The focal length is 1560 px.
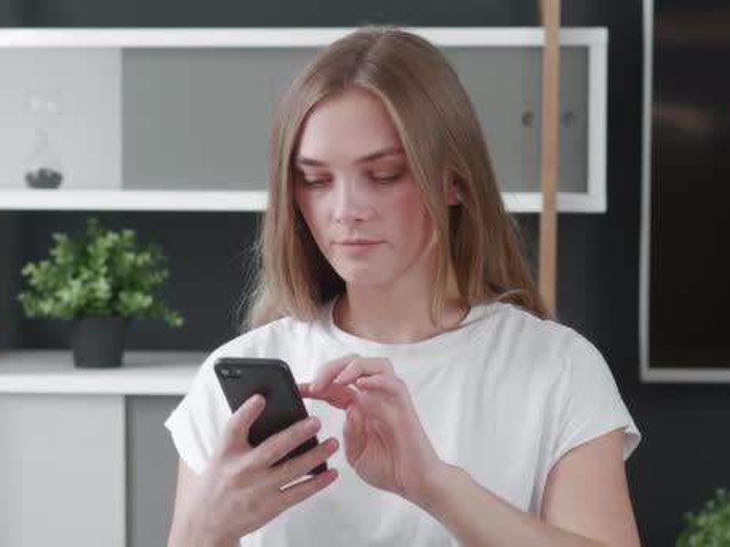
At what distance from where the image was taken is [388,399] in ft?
4.54

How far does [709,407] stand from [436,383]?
2000 mm

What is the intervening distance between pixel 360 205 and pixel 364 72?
5.0 inches

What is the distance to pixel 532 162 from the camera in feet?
10.2

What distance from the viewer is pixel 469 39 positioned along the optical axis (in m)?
3.06

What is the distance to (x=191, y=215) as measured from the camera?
351 centimetres

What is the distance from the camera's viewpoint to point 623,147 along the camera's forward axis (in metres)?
3.42

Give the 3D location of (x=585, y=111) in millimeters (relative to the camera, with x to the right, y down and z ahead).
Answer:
(433, -319, 3081)

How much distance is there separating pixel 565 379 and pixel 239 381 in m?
0.34

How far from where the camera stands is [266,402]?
1394 mm

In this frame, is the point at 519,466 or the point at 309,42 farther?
the point at 309,42

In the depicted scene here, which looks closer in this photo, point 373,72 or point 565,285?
point 373,72

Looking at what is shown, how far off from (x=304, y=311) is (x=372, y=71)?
287 mm

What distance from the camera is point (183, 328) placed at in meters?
3.51

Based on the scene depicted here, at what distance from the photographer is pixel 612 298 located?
3438 mm

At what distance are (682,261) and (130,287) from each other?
115 cm

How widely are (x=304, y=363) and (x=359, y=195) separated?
228 millimetres

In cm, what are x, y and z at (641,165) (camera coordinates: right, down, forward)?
(60, -24, 343)

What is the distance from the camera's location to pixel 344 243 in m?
1.49

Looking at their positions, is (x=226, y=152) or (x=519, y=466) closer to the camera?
(x=519, y=466)

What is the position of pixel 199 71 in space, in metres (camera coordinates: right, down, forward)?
(-0.34, -0.41, 3.17)
